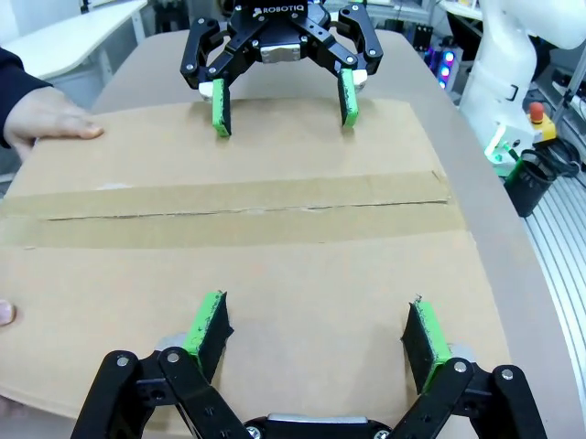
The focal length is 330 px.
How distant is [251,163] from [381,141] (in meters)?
0.10

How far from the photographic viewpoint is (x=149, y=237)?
18.7cm

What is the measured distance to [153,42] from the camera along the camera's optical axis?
0.56 meters

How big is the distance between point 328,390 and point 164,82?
49.4 cm

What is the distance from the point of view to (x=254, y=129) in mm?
237

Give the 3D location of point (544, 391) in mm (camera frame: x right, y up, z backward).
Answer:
(202, -128, -198)

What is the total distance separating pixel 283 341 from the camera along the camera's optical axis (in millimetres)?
154

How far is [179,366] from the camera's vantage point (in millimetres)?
95

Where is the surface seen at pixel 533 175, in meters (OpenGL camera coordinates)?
(0.385, 0.101, -0.444)

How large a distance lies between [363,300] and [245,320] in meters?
0.06

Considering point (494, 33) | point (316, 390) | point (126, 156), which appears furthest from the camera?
point (494, 33)

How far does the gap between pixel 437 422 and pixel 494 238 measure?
0.28 m

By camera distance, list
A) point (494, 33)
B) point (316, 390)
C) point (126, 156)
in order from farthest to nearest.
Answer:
1. point (494, 33)
2. point (126, 156)
3. point (316, 390)

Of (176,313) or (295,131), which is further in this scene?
(295,131)

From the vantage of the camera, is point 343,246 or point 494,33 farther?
point 494,33

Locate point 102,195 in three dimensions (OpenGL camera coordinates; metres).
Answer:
(-0.137, 0.029, -0.201)

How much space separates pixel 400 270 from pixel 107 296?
16.7 cm

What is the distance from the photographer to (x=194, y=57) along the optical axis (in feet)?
0.69

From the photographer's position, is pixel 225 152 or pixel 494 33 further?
pixel 494 33

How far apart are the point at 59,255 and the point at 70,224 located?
2.4cm

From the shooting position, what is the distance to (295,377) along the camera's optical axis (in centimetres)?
14.2

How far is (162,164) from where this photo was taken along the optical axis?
0.22 meters

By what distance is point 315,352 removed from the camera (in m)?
0.15
